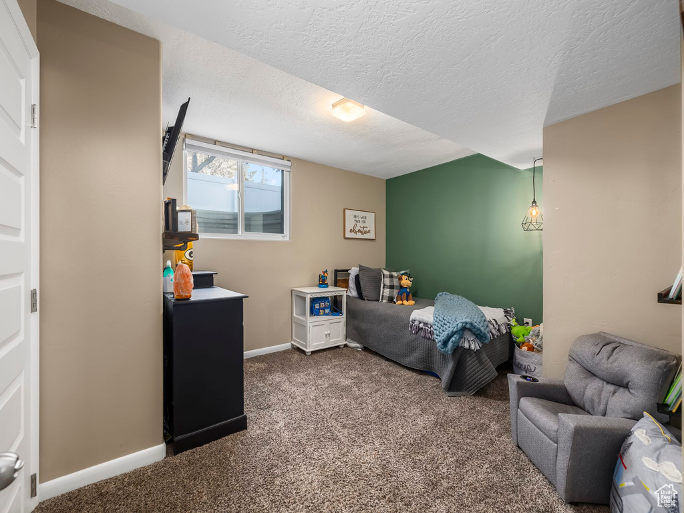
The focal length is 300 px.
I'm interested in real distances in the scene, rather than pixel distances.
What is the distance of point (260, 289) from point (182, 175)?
4.89 ft

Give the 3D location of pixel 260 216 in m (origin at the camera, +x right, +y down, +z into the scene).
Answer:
(-1.01, -0.50, 3.66)

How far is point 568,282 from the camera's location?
6.56 ft

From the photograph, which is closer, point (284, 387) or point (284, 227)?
point (284, 387)

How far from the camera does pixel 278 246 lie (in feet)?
12.2

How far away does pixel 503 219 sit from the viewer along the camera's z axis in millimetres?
3479

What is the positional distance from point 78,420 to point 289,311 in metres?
2.40

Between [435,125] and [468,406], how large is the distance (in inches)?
86.4

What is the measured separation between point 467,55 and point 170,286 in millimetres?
2296

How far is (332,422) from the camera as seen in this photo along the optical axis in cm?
211

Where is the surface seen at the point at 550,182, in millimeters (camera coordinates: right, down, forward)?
(1453, -519, 2072)

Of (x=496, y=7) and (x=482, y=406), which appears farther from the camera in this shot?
(x=482, y=406)

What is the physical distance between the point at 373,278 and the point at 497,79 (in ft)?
8.80

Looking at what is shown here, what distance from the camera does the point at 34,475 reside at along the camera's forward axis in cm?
136

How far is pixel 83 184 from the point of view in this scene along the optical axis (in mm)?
1511

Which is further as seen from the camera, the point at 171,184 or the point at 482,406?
the point at 171,184

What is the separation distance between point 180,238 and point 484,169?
11.1 feet

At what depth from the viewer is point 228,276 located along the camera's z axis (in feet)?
11.0

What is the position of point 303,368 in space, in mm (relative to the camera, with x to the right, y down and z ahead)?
(-403, 1173, 3119)

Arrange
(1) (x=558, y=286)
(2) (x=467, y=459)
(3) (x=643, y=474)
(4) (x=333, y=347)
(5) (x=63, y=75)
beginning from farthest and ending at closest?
(4) (x=333, y=347) > (1) (x=558, y=286) > (2) (x=467, y=459) > (5) (x=63, y=75) > (3) (x=643, y=474)

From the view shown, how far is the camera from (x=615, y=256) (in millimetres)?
1799

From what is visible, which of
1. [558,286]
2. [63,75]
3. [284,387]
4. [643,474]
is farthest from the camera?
[284,387]

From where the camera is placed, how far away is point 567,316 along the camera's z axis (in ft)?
6.59
